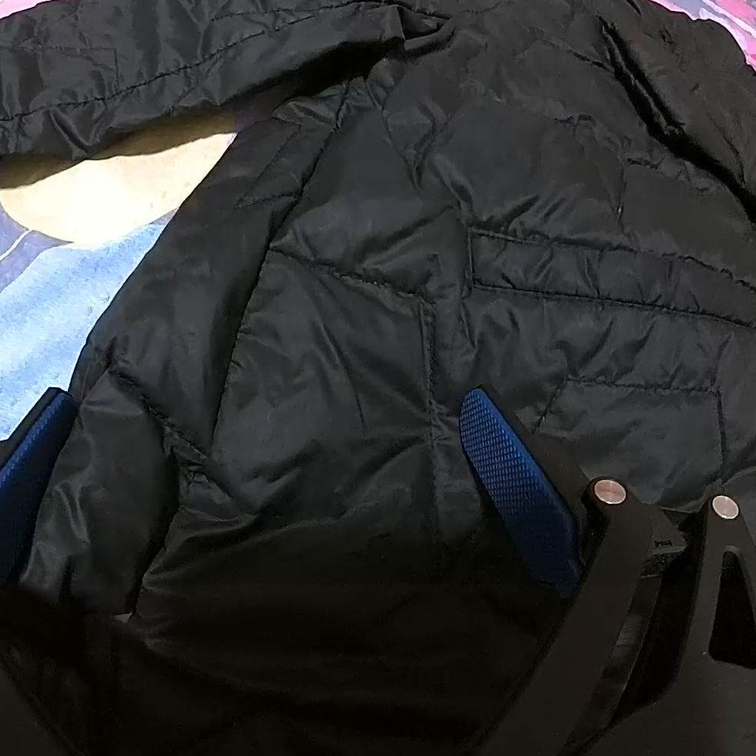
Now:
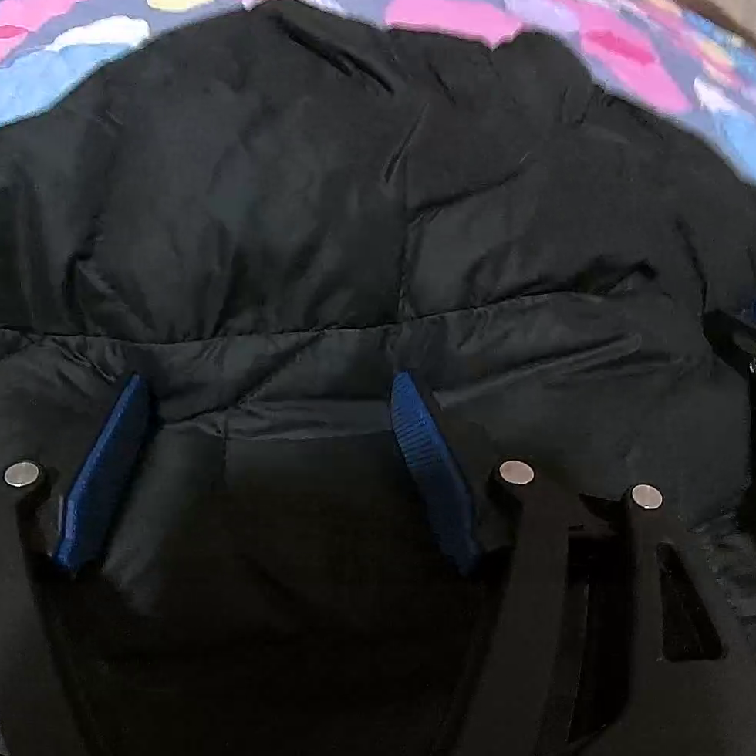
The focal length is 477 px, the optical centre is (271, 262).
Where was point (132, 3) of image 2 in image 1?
out of view
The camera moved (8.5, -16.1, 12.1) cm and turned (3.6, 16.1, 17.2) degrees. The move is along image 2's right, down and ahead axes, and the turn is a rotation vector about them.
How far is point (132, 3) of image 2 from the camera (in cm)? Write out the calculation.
In image 1: out of view, so can't triangulate
Estimated depth ≈ 36.2 cm
